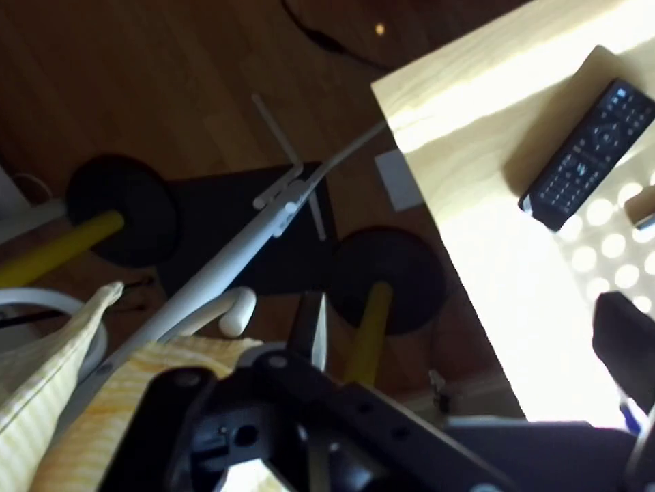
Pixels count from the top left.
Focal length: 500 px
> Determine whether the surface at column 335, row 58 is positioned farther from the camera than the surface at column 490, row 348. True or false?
False.
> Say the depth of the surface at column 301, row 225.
4.8 ft.
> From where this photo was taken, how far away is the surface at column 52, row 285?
5.7 ft.
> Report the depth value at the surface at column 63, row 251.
4.5 ft.
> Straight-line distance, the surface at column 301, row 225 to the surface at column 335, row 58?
1.5 ft.
